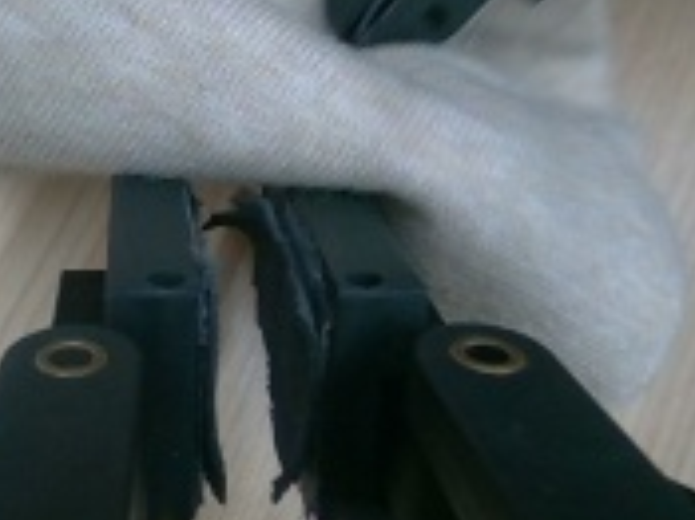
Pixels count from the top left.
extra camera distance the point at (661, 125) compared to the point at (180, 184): 6.0 cm.
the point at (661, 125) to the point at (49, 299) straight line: 9.9 cm.
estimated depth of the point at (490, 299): 8.9 cm.
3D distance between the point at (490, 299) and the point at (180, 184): 3.3 cm.
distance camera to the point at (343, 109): 7.9 cm.
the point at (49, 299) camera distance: 11.9 cm.
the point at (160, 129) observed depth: 7.6 cm.
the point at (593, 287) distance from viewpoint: 8.9 cm.
